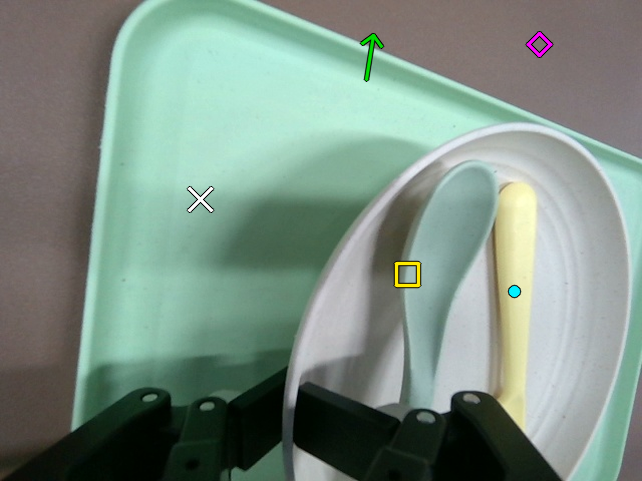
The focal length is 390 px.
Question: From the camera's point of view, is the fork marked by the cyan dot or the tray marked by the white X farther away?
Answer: the fork

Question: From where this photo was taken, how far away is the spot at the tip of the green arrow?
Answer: around 17.2 cm

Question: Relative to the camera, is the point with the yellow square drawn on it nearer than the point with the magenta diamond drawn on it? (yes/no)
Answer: yes

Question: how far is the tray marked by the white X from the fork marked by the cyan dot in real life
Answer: around 14.6 cm

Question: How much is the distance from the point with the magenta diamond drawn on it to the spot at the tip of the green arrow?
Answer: around 11.6 cm

